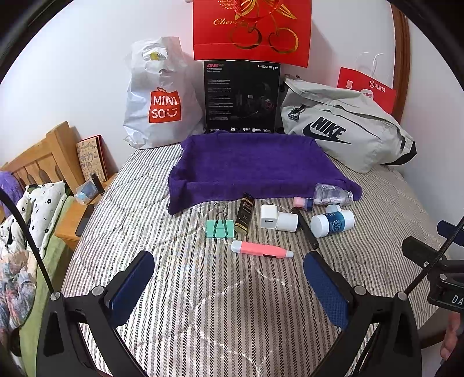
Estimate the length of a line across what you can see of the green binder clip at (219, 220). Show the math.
Physical span ≈ 3.8 cm
Endpoints: (206, 220), (232, 220)
Span in pixels = 232 − 206 = 26 px
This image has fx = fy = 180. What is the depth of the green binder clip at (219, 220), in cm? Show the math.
Distance = focal length × physical span / span in pixels = 180 × 3.8 / 26 = 26.3 cm
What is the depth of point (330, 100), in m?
0.381
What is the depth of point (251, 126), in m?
0.501
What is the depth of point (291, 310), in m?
0.181
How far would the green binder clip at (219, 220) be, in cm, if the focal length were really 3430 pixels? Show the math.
Distance = focal length × physical span / span in pixels = 3430 × 3.8 / 26 = 501.3 cm
